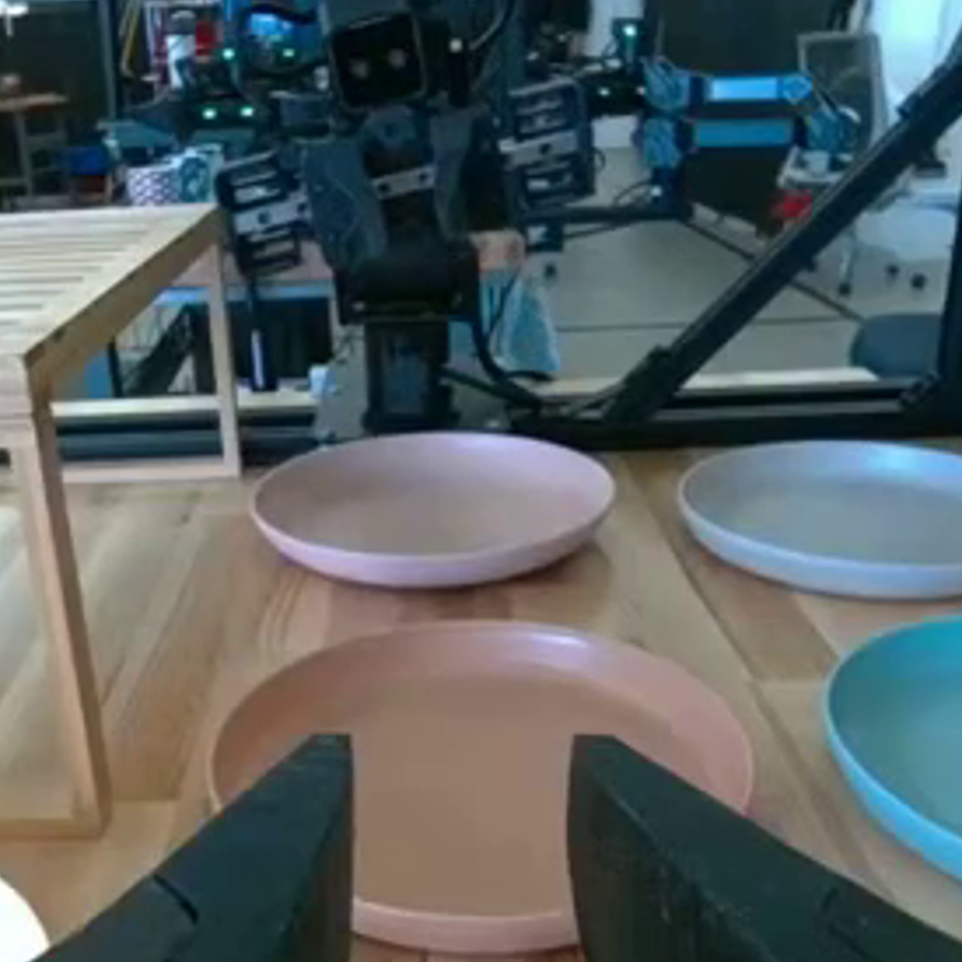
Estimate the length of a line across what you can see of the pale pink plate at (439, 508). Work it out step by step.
Actual span: about 19.3 cm
Edge pixels: (253, 508), (606, 508)
Span in the image = 606 - 253 = 353 px
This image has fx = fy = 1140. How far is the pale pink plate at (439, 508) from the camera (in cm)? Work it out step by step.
Distance from the camera = focal length * actual span / span in the image = 1140 * 19.3 / 353 = 62.3 cm
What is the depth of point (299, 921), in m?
0.069
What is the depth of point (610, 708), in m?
0.447
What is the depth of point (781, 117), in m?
1.765
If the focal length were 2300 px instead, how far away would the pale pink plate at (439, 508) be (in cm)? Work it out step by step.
Distance from the camera = focal length * actual span / span in the image = 2300 * 19.3 / 353 = 125.8 cm
